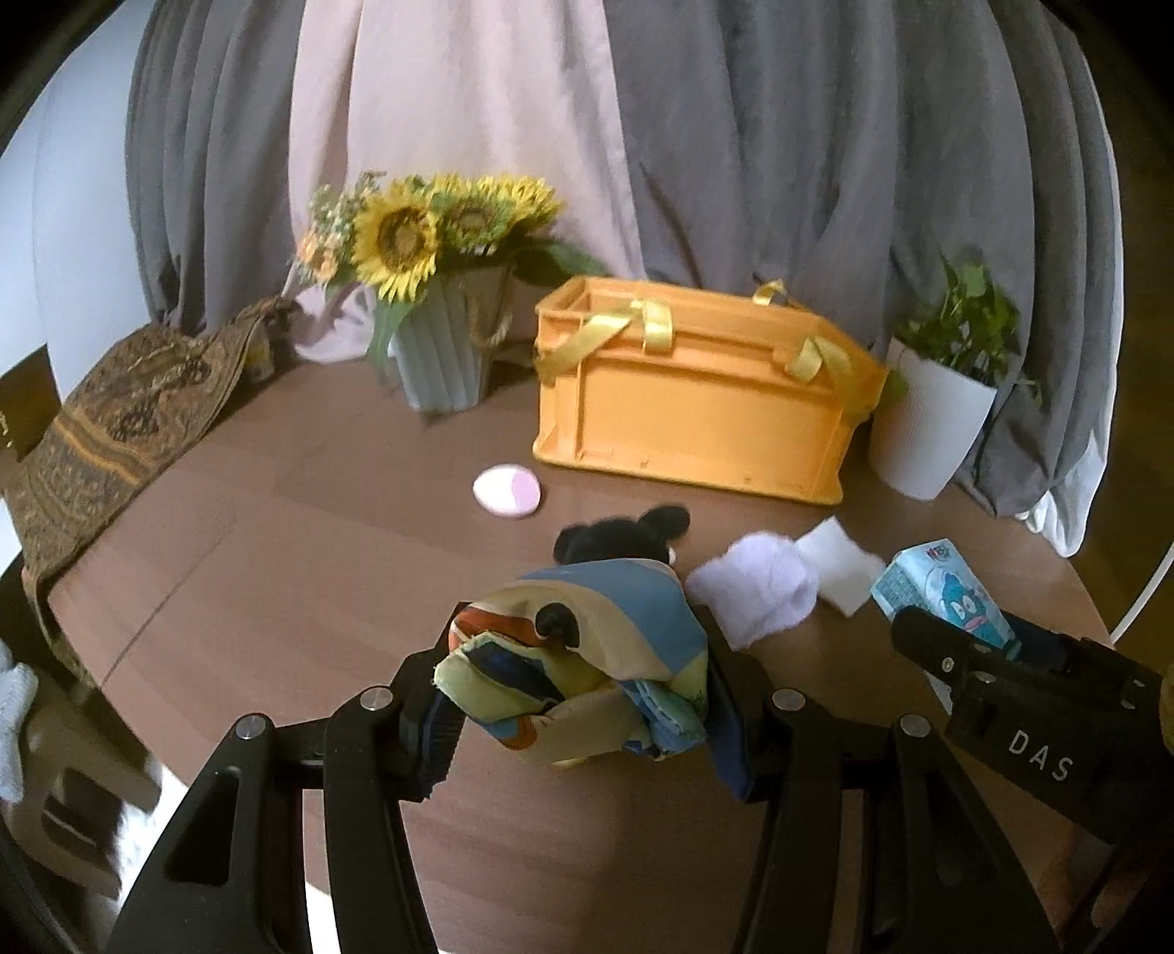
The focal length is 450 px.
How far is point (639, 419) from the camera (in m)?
0.367
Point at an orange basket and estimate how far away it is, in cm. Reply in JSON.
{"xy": [698, 404], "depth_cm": 34.7}
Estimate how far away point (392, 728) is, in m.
0.071
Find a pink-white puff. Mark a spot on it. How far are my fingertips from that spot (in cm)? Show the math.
Where the fingertips would meet: pixel (582, 618), depth: about 13.1 cm
Pink-white puff: pixel (507, 492), depth: about 32.6 cm
Forward = object depth - fingertip depth = 32.6 - 13.1 = 19.5 cm
Right of the fingertips: about -5.5 cm
Down from the fingertips: about -4.0 cm
Total distance = sqrt(forward^2 + right^2 + down^2) = sqrt(19.5^2 + (-5.5)^2 + (-4.0)^2) = 20.7 cm
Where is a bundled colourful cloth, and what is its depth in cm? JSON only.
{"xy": [580, 661], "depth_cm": 8.2}
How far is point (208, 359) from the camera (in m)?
0.496
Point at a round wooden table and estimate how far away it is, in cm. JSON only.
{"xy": [294, 558], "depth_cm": 29.2}
